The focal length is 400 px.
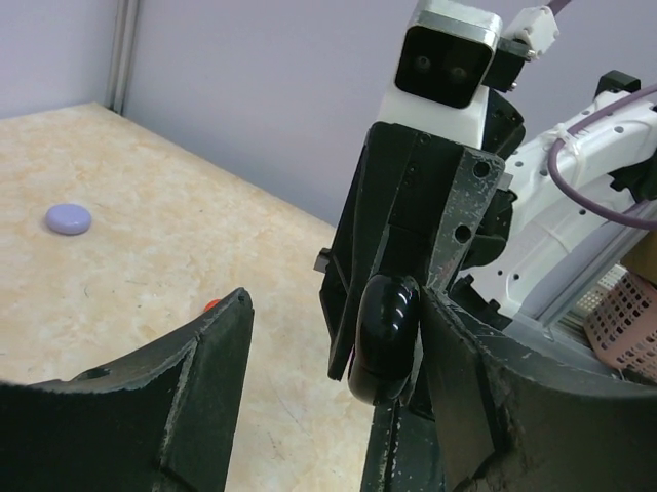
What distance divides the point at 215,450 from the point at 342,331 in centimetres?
7.3

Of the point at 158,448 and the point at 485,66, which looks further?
the point at 485,66

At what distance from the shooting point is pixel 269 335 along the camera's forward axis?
51.1cm

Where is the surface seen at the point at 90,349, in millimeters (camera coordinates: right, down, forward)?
(-243, 103, 398)

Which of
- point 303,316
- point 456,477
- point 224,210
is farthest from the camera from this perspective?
point 224,210

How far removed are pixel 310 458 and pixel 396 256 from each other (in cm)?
28.9

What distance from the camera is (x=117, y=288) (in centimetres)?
47.0

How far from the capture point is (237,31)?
73.8cm

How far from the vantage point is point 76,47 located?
71.1 cm

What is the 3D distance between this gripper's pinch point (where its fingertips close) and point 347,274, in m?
0.058

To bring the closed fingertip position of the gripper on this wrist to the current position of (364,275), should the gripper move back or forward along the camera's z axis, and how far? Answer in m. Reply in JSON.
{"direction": "forward", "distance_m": 0.027}

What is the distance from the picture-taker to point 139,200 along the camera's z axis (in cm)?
61.7

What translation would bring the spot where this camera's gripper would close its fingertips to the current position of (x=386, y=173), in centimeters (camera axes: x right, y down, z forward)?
(2.4, -5.4, 4.4)

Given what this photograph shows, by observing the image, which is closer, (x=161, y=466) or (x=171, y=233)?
(x=161, y=466)

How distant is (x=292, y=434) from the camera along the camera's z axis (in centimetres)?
41.8

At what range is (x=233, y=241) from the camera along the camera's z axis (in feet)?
2.085

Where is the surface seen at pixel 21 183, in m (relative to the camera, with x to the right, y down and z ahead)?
(-0.425, -0.085, 0.539)

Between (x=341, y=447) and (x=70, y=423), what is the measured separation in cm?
42.8

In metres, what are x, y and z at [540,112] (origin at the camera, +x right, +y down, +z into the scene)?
(0.351, -0.228, 0.675)

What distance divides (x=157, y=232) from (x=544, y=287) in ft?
2.389

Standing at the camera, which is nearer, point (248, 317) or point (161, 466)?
point (161, 466)

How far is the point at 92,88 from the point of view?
31.29 inches

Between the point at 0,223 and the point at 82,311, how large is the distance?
0.548ft

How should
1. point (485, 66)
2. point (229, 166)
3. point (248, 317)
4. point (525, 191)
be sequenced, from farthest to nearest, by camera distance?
point (229, 166) → point (525, 191) → point (485, 66) → point (248, 317)

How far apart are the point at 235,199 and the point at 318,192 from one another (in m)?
0.183

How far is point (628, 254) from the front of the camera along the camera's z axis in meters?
0.789

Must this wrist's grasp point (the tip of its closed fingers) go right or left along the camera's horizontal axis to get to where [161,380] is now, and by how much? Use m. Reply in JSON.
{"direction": "left", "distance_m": 0.033}
